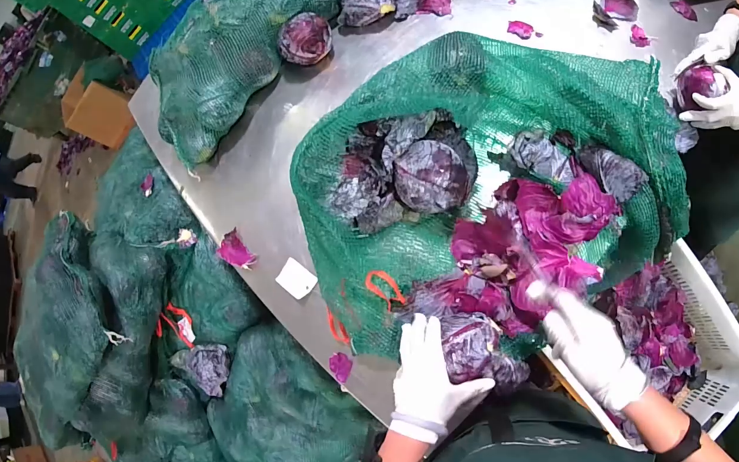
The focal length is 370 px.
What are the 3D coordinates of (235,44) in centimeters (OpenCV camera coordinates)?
(-28.9, -37.6, 64.0)

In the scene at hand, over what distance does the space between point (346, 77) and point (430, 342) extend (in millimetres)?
541

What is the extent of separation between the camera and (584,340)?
30.8 cm

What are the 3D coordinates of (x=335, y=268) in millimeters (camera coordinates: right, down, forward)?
(-49, 52, 516)

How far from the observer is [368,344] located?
500 millimetres

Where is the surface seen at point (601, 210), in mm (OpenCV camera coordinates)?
(330, -37, 451)

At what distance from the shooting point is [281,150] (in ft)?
2.28

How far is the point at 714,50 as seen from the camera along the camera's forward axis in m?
0.35

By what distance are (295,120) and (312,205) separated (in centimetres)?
29.9

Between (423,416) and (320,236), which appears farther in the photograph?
(320,236)

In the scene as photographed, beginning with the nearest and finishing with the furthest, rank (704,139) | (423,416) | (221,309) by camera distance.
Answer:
(423,416), (704,139), (221,309)

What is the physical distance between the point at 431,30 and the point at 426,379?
0.65 meters

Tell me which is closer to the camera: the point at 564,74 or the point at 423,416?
the point at 423,416

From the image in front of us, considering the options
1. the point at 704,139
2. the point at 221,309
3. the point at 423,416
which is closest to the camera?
the point at 423,416

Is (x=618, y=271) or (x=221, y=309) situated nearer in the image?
(x=618, y=271)

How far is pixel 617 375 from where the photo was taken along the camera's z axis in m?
0.28

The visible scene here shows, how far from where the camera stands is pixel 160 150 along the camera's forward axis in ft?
2.73

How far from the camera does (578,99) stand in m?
0.44

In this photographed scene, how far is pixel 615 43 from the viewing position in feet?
1.74

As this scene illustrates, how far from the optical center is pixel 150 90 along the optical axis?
94.0cm

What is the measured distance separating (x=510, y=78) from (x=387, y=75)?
19.1 centimetres

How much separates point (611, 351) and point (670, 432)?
0.12 m

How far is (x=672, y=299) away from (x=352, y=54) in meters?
0.96
